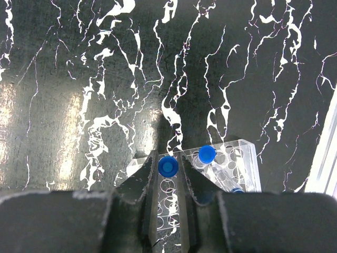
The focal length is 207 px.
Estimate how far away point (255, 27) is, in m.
0.229
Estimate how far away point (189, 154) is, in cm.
24.2
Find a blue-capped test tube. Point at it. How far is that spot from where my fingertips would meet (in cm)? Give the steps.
Where the fingertips would meet: at (168, 155), depth ≈ 14.9 cm
Blue-capped test tube: at (168, 167), depth ≈ 12.7 cm
Forward = object depth - fingertip depth = 12.7 - 14.9 = -2.2 cm
Right of the fingertips ≈ 0.0 cm
Down from the fingertips ≈ 0.4 cm
Total distance = sqrt(forward^2 + right^2 + down^2) = sqrt((-2.2)^2 + 0.0^2 + 0.4^2) = 2.2 cm
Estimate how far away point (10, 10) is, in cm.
22.9
